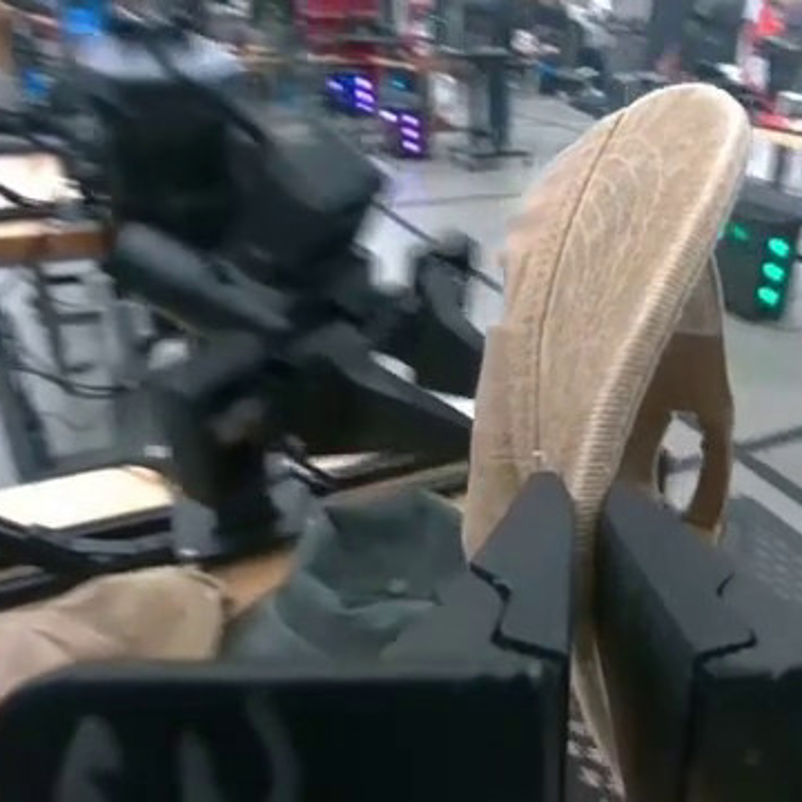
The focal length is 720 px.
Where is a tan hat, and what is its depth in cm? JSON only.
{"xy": [604, 348], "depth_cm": 10.2}
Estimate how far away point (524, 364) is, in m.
0.123
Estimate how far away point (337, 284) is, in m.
0.331
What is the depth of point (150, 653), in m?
0.485
